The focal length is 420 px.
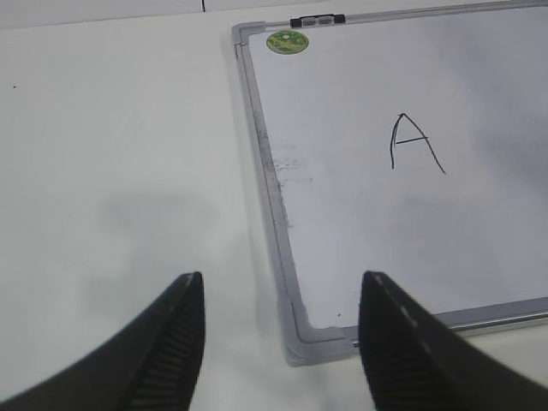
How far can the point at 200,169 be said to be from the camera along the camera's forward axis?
420 millimetres

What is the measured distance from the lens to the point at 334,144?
43.3 cm

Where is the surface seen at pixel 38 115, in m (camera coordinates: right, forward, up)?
(-0.262, 0.473, 0.085)

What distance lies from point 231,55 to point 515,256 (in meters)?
0.391

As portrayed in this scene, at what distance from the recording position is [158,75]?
1.695ft

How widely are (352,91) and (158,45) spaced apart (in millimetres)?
262

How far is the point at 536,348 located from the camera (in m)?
0.309

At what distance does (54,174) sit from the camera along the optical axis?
0.418 m

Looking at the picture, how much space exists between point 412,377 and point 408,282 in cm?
27.1

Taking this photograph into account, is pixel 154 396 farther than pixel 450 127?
No

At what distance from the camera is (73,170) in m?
0.421

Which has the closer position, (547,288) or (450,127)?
(547,288)

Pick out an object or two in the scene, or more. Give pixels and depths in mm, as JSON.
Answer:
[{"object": "bare table", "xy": [112, 154], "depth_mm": 435}, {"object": "blackboard", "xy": [267, 183], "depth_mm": 403}]

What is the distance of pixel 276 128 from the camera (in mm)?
449

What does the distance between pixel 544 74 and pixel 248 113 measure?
0.354 metres

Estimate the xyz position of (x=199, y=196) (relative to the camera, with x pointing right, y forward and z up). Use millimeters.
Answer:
(-71, 399, -5)

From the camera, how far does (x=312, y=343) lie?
302 millimetres

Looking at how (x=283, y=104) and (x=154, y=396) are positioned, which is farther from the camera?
(x=283, y=104)
